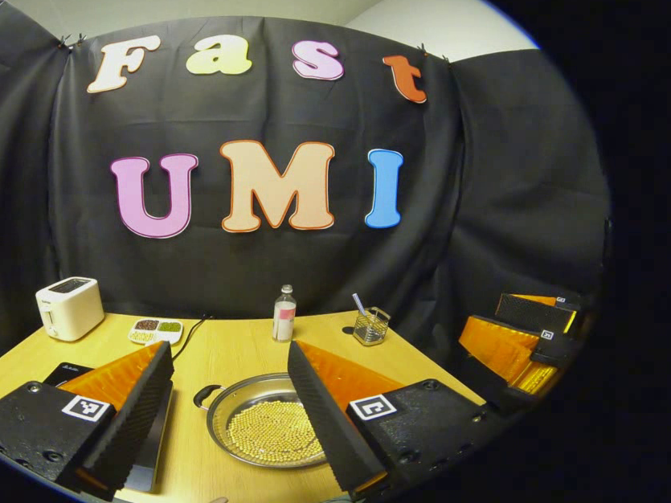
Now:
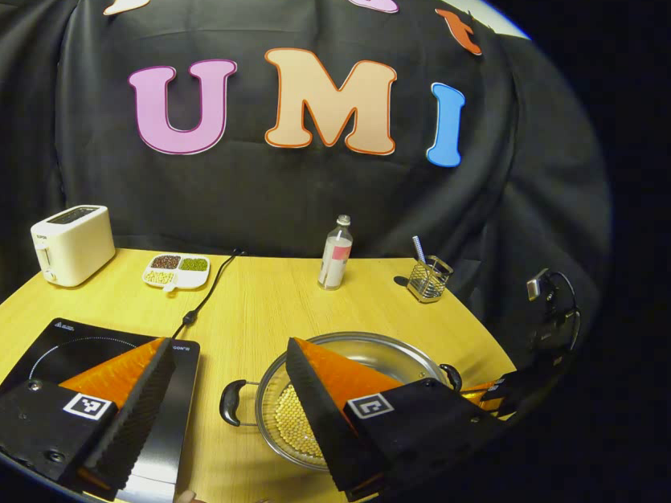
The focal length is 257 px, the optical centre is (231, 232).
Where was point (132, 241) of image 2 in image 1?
[119, 307]
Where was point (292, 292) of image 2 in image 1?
[249, 347]
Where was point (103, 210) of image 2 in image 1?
[94, 283]
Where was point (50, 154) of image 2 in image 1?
[45, 227]
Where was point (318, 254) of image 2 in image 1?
[271, 315]
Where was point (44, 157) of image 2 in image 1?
[41, 229]
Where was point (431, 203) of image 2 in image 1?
[375, 260]
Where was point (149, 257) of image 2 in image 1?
[133, 321]
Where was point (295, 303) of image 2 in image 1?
[251, 355]
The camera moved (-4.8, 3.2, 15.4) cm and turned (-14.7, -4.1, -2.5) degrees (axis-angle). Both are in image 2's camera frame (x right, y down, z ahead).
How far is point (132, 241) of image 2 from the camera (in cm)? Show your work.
Same point in image 1: (119, 307)
Lens distortion: too large to triangulate
Estimated depth ~ 76.0 cm
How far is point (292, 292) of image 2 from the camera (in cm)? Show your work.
Same point in image 1: (249, 347)
Lens distortion: too large to triangulate
Estimated depth ~ 53.4 cm
